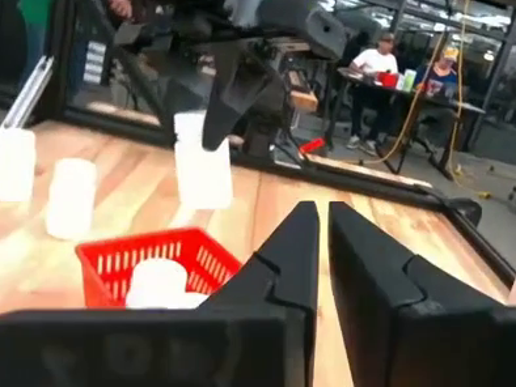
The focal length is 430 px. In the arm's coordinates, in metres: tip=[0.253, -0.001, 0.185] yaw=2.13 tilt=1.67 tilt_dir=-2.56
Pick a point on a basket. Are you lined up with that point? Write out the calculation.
Basket: pixel (111, 256)
Going straight down, the gripper lands: below the image
Gap right in the image ~ -0.119 m
Gap up in the image ~ 0.205 m
Image right, in the arm's axes = (cos(yaw), sin(yaw)) = (cos(2.13), sin(2.13)) = (-0.531, 0.848)
Image up, in the arm's axes = (-sin(yaw), cos(yaw)) = (-0.848, -0.531)
Move = gap right * image right + gap up * image up = -0.119 * (-0.531, 0.848) + 0.205 * (-0.848, -0.531) = (-0.111, -0.210) m
Target = tip + move = (0.253, -0.001) + (-0.111, -0.210) = (0.142, -0.211) m
Length of the move = sqrt((-0.111)**2 + (-0.210)**2) = 0.238 m
Lined up (within 0.02 m)? 0.238 >= 0.02, so no
